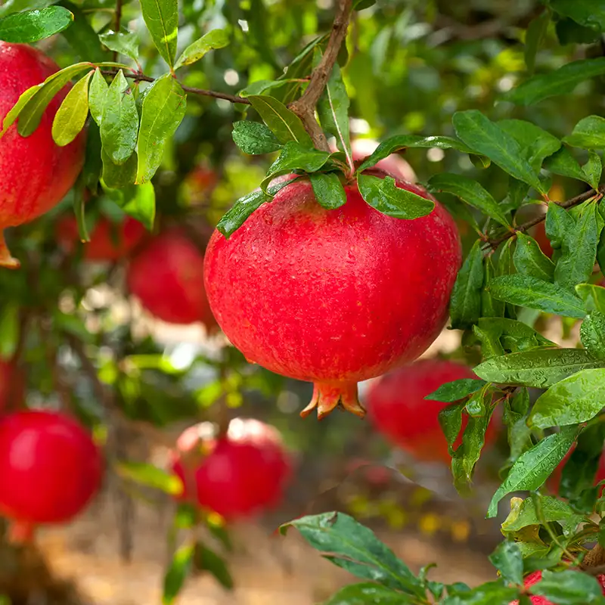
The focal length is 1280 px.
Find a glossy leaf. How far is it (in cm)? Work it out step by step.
Position in the image: (158, 123)
Opposite edges: (141, 184), (171, 75)
Apparent size = sqrt((171 - 141)^2 + (184 - 75)^2) = 113 px
Physical size: about 4.0 cm
Depth = focal length * physical size / apparent size = 1280 * 4.0 / 113 = 45.3 cm
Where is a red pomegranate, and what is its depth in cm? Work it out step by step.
Position in the image: (333, 289)
Opposite edges: (209, 298), (454, 280)
Apparent size = sqrt((454 - 209)^2 + (298 - 280)^2) = 246 px
Physical size: about 8.9 cm
Depth = focal length * physical size / apparent size = 1280 * 8.9 / 246 = 46.3 cm
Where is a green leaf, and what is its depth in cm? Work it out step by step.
Position in the image: (356, 550)
Opposite edges: (300, 518), (423, 591)
Apparent size = sqrt((423 - 300)^2 + (591 - 518)^2) = 143 px
Physical size: about 4.6 cm
Depth = focal length * physical size / apparent size = 1280 * 4.6 / 143 = 41.2 cm
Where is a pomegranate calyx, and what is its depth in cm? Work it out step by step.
Position in the image: (334, 399)
Opposite edges: (300, 412), (358, 398)
Apparent size = sqrt((358 - 300)^2 + (412 - 398)^2) = 60 px
Physical size: about 2.3 cm
Depth = focal length * physical size / apparent size = 1280 * 2.3 / 60 = 49.1 cm
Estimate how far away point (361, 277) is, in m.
0.457
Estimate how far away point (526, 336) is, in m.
0.463
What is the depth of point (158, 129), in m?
0.456
